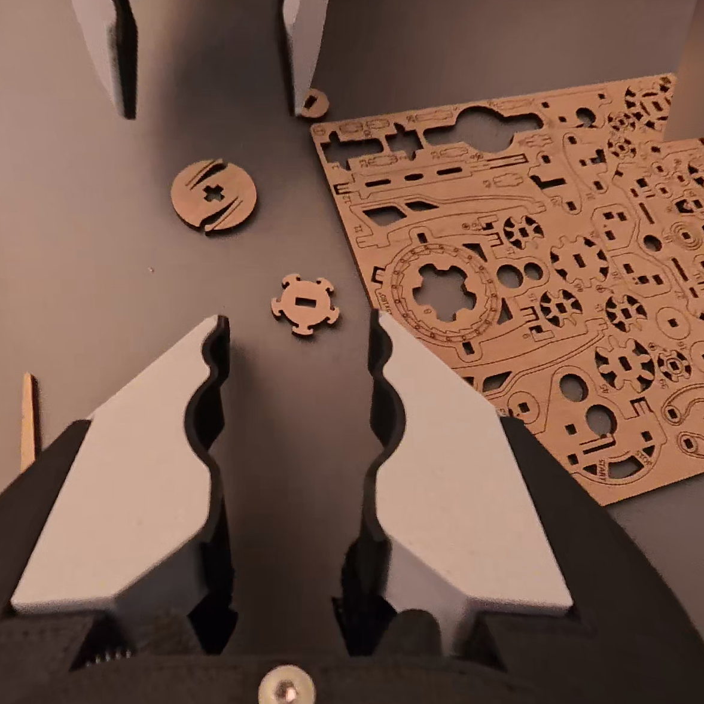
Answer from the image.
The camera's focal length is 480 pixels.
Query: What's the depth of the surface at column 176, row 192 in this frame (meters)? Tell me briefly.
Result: The depth of the surface at column 176, row 192 is 0.170 meters.
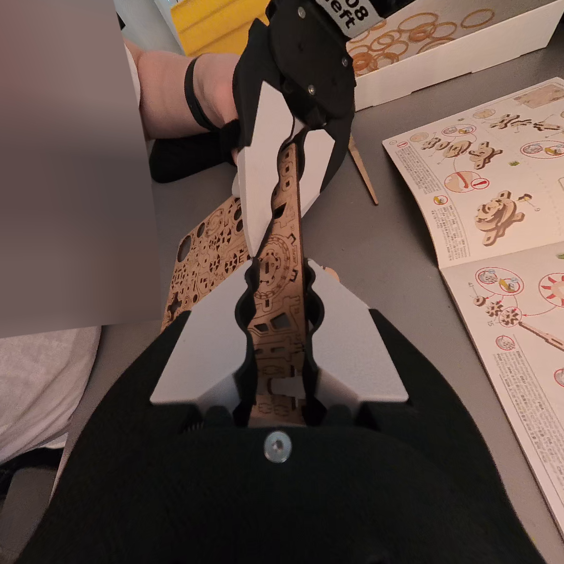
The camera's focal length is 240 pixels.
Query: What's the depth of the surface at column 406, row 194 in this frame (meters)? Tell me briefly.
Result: The depth of the surface at column 406, row 194 is 0.207 meters.
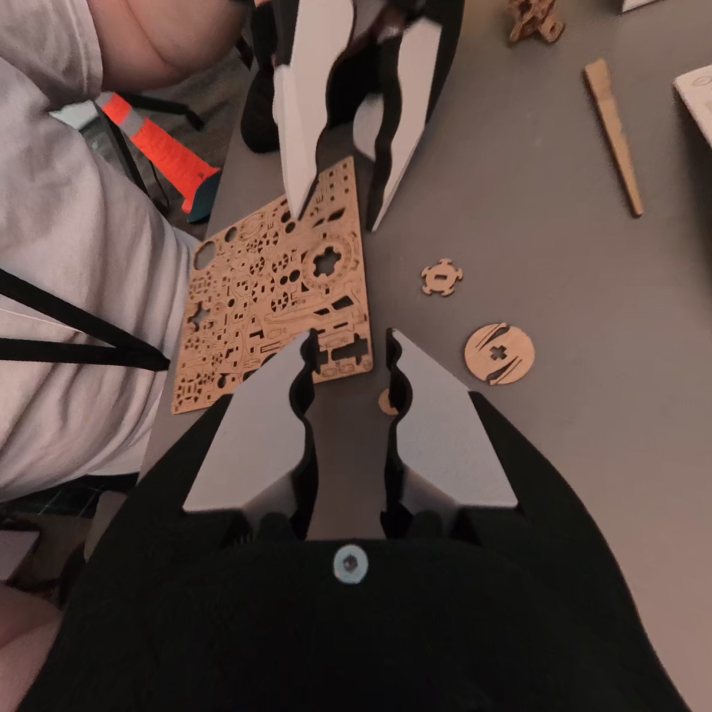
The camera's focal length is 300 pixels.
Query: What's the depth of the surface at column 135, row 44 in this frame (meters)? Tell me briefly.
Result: The depth of the surface at column 135, row 44 is 0.283 meters.
